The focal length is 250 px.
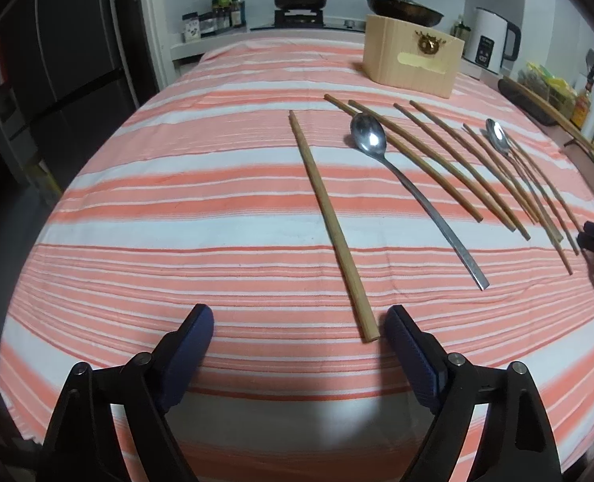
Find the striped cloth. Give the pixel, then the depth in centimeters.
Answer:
(181,226), 15.1 centimeters

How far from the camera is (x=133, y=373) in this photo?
2.30 inches

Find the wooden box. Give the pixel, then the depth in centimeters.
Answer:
(412, 65), 29.4 centimeters

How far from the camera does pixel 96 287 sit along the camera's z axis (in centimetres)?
12.2

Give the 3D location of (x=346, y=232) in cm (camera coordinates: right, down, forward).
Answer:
(3.0, -0.5, 14.6)

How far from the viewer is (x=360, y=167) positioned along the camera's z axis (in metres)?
0.19

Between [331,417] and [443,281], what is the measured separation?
0.318 ft

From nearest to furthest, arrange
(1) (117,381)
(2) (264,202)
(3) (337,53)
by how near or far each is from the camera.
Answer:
(1) (117,381) → (2) (264,202) → (3) (337,53)

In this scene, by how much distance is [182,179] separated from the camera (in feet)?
0.60

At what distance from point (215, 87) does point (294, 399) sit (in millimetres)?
400

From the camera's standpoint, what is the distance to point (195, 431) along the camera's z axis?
0.08 metres

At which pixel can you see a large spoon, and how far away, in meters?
[412,191], 0.169 meters

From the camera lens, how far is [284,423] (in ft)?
0.28

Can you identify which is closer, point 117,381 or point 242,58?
point 117,381

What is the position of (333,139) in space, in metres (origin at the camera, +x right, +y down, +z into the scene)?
(0.033, -0.094, 0.212)

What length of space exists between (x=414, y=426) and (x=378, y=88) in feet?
1.34

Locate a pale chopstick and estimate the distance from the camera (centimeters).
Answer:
[329,222], 15.1 centimeters

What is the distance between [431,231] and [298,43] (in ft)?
2.11

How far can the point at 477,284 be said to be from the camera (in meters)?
0.12

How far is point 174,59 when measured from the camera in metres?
0.56

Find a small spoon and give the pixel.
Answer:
(498, 137)

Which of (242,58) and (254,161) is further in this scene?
(242,58)
